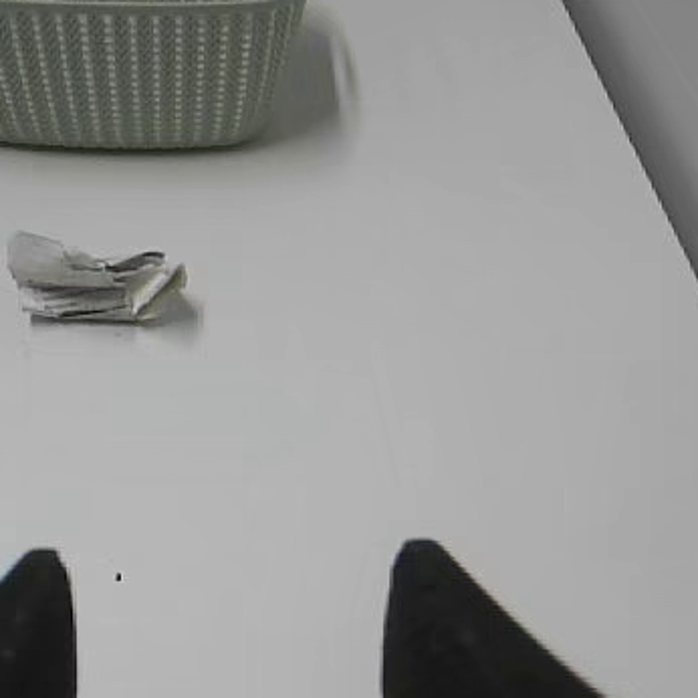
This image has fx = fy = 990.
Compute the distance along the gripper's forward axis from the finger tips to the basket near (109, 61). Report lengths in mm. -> 392 millimeters
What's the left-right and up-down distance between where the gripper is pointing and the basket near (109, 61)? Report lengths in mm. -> left by 52 millimeters / up by 33 millimeters
